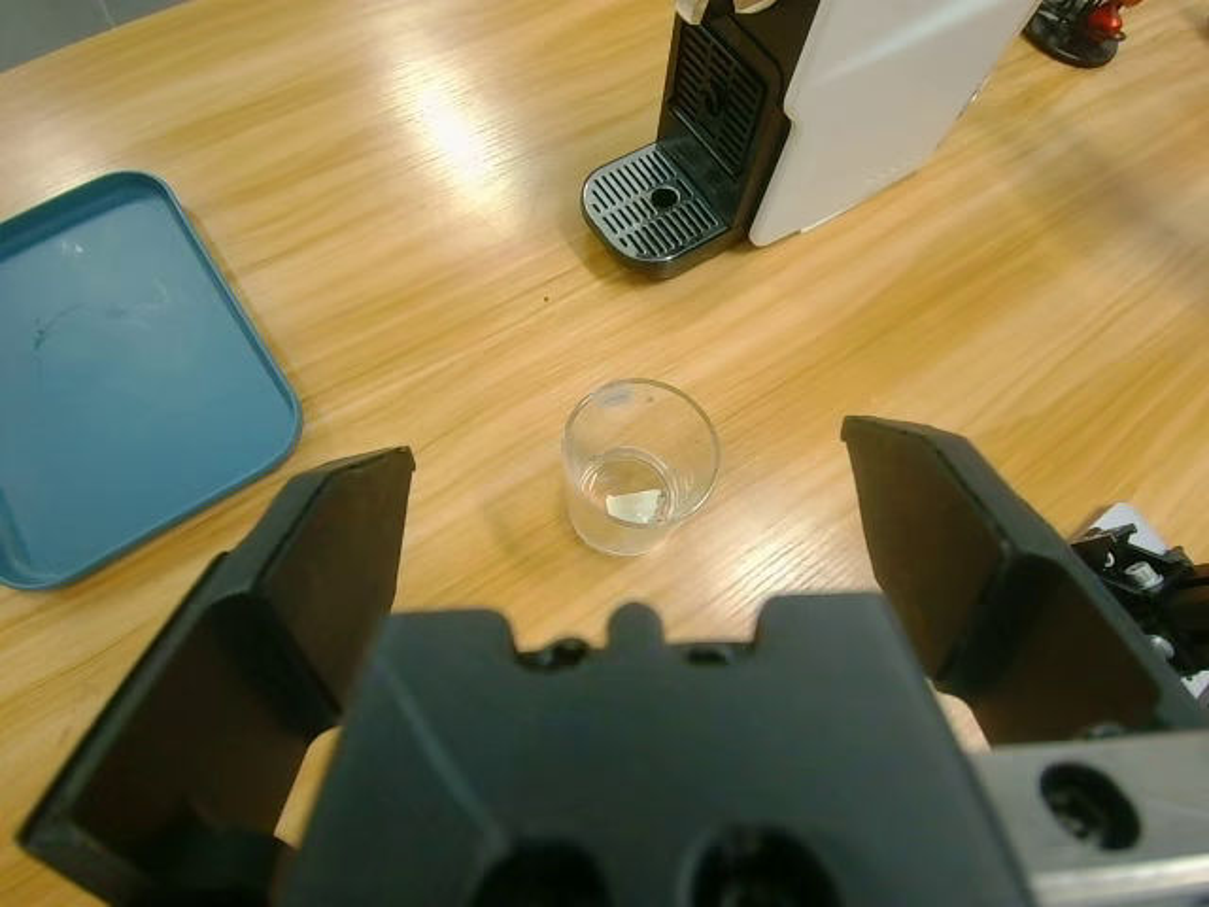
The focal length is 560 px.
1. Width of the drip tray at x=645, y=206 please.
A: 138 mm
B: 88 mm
B
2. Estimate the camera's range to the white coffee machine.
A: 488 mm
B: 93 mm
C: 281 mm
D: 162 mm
C
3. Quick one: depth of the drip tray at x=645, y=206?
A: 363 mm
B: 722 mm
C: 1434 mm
A
